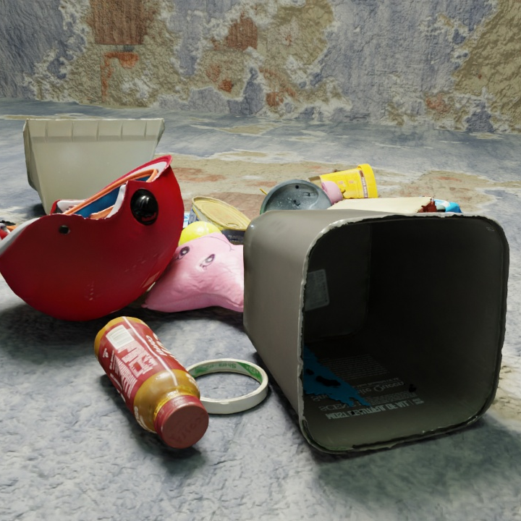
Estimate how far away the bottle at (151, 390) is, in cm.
58.9
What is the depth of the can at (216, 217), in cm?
105.7
